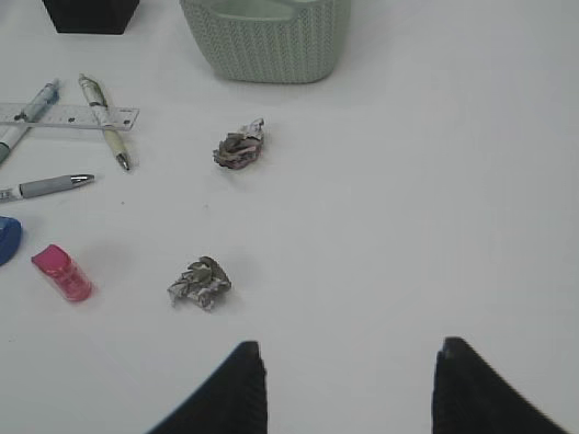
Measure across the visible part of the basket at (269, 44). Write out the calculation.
Physical span ≈ 13.4 cm
Edges: (196, 42), (343, 42)
Span in pixels = 343 - 196 = 147 px
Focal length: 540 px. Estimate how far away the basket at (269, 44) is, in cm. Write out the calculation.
Depth = focal length · physical span / span in pixels = 540 · 13.4 / 147 = 49.2 cm
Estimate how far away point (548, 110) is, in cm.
49.7
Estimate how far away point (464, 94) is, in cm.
51.2
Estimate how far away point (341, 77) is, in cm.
53.1
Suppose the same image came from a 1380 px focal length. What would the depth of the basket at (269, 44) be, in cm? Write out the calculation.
Depth = focal length · physical span / span in pixels = 1380 · 13.4 / 147 = 125.8 cm
